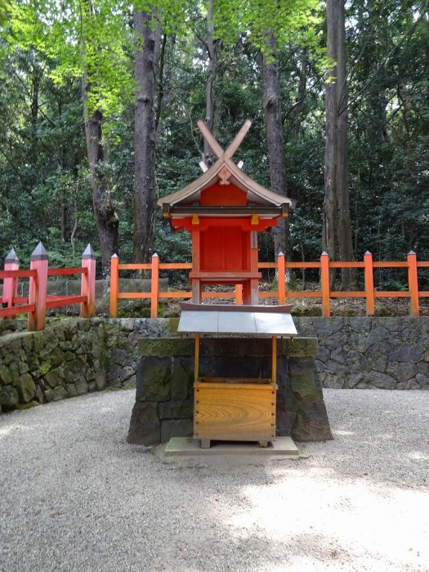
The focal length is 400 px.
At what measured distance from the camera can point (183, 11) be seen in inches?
332

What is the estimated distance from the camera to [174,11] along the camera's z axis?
7.64 metres

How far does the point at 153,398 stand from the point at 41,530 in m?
1.77

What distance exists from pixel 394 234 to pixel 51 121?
13.2m

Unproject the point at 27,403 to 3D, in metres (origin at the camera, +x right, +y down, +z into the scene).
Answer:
(-2.53, 1.59, 5.35)

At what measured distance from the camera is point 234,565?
2002 mm

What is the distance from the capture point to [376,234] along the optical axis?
13.6 metres

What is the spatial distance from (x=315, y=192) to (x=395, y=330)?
7759 mm

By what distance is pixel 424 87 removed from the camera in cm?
1327

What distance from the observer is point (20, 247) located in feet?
49.9

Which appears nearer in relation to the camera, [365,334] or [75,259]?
[365,334]

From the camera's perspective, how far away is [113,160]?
13.3 meters

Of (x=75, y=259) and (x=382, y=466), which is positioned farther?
(x=75, y=259)

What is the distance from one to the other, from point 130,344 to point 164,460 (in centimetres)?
421

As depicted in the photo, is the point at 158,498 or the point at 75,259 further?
the point at 75,259

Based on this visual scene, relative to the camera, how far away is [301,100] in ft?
50.2

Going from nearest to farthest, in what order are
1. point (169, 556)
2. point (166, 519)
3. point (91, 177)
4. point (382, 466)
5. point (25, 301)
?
point (169, 556) < point (166, 519) < point (382, 466) < point (25, 301) < point (91, 177)

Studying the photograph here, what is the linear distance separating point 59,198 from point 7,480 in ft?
41.2

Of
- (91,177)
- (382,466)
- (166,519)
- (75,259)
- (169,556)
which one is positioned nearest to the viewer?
(169,556)

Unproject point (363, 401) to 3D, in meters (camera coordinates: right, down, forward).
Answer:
(2.23, 1.74, 5.94)

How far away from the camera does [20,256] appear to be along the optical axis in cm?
1434

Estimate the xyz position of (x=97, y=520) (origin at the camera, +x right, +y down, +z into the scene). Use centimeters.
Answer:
(-72, 144, 243)

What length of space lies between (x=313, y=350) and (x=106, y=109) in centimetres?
788
